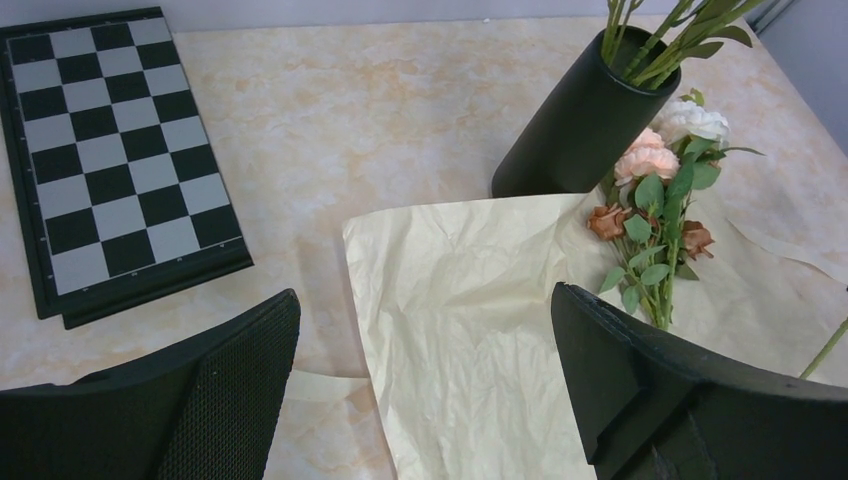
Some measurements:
> Suppose two grippers wait at opposite side edges of the image. Which one, right or left, has the longer reach to the bouquet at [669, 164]?
Left.
> To protect a centred gripper from the bouquet, on which side should a bumper pad go, right or left?
Right.
